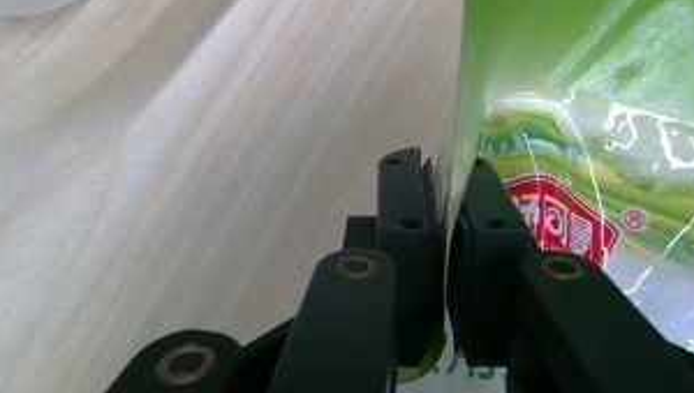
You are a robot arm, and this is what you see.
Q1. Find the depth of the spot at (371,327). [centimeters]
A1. About 6.3 centimeters

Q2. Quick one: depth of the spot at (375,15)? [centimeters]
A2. About 15.3 centimeters

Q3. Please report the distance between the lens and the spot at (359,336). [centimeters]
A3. About 6.1 centimeters

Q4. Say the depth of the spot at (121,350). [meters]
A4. About 0.129 meters

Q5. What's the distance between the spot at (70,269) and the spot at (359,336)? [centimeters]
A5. About 10.0 centimeters

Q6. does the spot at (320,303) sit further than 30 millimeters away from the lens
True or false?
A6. True

